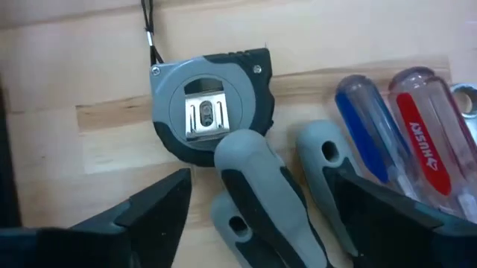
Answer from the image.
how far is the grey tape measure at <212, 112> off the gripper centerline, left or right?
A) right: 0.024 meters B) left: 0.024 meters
B) left: 0.024 meters
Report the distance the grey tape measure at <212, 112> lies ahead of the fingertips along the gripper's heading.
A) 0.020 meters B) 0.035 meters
A) 0.020 meters
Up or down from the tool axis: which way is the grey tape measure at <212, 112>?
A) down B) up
B) up
